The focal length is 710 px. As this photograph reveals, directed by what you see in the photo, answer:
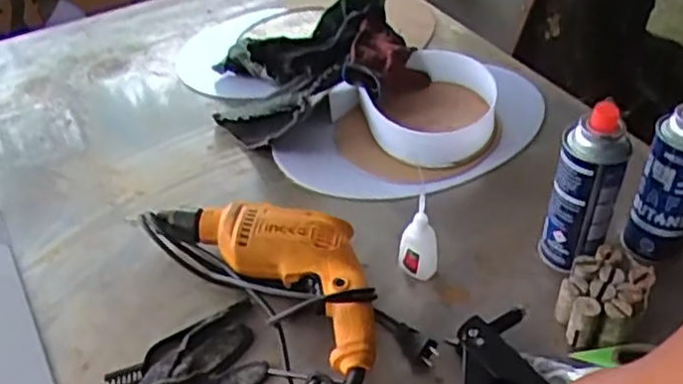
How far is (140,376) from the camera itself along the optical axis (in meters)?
0.69

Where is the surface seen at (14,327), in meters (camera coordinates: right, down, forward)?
(-0.349, 0.145, 0.747)

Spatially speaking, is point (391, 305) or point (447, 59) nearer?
point (391, 305)

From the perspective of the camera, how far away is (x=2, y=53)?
45.81 inches

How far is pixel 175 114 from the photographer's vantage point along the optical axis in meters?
1.01

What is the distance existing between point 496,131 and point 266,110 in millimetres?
322

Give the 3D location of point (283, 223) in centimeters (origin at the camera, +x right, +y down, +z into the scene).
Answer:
(-6.3, 3.4, 76.5)

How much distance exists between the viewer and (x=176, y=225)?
0.79 metres

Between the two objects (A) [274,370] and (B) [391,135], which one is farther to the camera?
(B) [391,135]

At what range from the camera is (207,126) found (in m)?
0.98

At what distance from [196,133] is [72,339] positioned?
34.6 centimetres

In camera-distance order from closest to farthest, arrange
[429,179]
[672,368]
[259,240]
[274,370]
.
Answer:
[672,368]
[274,370]
[259,240]
[429,179]

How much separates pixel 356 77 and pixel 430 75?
15.7 centimetres

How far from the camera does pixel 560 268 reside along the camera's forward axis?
0.78 m

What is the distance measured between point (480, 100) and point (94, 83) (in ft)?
1.92

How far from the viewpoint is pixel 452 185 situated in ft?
2.95

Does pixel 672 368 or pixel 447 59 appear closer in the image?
pixel 672 368

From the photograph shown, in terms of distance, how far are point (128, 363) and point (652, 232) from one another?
0.57 m

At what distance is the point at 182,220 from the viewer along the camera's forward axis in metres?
0.79

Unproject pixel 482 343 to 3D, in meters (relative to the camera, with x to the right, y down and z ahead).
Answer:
(0.136, 0.146, 0.686)

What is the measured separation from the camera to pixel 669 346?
0.34 meters

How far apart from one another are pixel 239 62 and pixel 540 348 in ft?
1.93

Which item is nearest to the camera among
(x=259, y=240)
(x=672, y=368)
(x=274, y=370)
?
(x=672, y=368)
